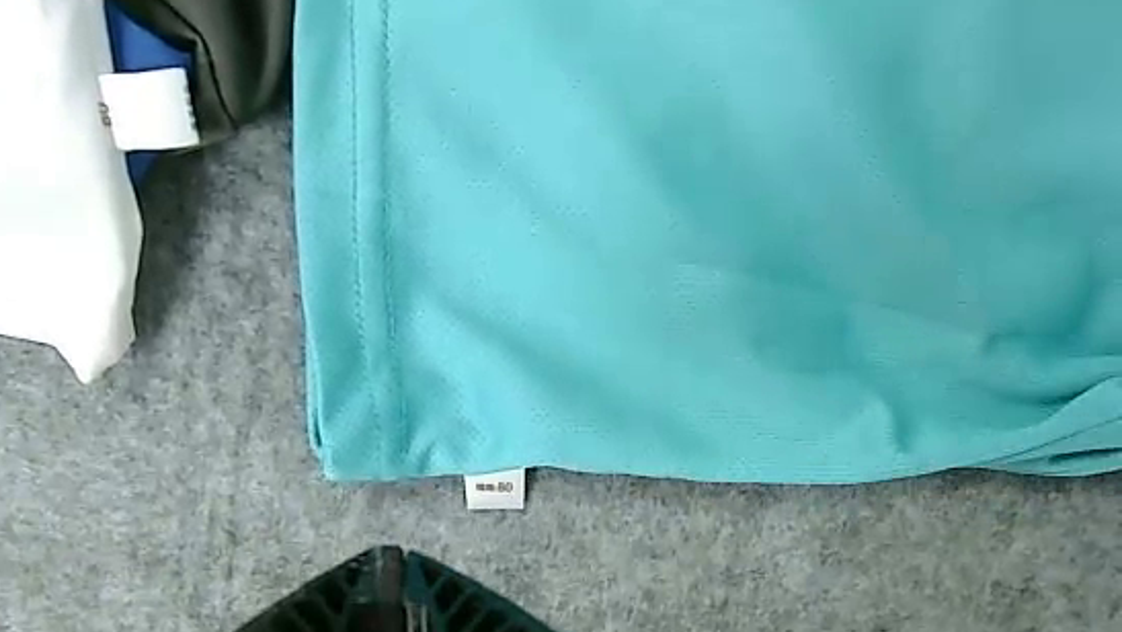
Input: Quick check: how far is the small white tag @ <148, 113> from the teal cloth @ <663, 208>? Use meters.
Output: Looks like 0.108 meters.
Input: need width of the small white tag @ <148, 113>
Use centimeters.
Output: I'd put it at 1.6 centimeters.
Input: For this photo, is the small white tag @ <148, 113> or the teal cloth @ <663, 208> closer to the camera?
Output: The small white tag is closer to the camera.
